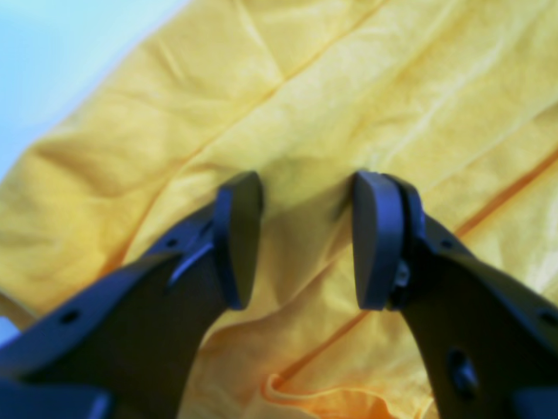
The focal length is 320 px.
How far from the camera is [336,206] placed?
11.8cm

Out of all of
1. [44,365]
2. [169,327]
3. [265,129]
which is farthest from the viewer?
[265,129]

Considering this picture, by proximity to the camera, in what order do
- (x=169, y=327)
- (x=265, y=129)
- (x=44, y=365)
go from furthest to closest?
(x=265, y=129) → (x=169, y=327) → (x=44, y=365)

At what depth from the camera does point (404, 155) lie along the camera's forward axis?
116 millimetres

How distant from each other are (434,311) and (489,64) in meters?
0.096

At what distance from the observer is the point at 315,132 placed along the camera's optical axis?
114mm

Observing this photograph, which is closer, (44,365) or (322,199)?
(44,365)

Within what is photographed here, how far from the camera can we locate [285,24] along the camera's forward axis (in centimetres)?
11.1

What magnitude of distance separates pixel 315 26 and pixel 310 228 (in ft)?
0.235

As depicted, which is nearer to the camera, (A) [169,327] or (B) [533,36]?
(A) [169,327]

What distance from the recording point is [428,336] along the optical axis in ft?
0.272

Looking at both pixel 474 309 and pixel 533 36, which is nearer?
pixel 474 309

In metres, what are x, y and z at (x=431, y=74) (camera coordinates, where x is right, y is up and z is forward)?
(0.055, 0.049, 0.111)

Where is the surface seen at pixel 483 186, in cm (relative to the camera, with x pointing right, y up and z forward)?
(8.5, 0.9, 12.3)

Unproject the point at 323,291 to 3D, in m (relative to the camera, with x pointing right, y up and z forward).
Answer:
(0.018, -0.033, 0.126)

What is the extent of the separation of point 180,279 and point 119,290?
0.052 feet

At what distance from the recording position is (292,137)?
0.113m

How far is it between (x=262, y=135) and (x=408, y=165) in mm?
56

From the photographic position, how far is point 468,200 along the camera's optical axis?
12.4cm

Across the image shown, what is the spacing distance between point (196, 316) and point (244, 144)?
58 millimetres

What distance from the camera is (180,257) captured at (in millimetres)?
84

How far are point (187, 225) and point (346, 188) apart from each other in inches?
2.24

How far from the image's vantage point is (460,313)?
6.9 cm
